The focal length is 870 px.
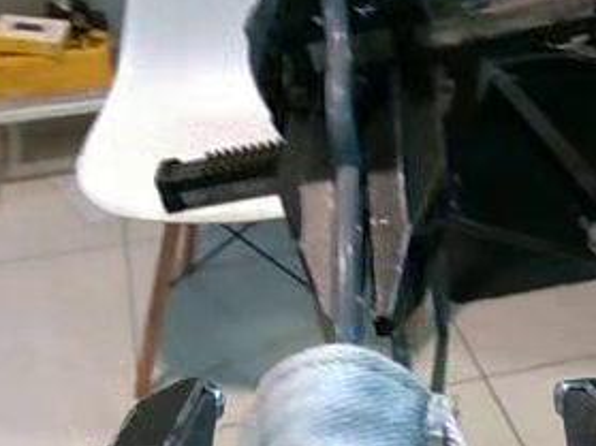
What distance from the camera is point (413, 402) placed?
0.398 feet

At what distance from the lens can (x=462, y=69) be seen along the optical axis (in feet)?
0.71

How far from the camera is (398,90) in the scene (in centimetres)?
19.6

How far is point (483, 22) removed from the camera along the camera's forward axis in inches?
8.55

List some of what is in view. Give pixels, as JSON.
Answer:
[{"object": "white moulded chair", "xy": [186, 37]}]

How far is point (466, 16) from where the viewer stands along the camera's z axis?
0.22 metres

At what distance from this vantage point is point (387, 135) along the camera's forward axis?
0.601 ft

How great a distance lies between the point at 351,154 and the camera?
6.88 inches

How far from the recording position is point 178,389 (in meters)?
0.10
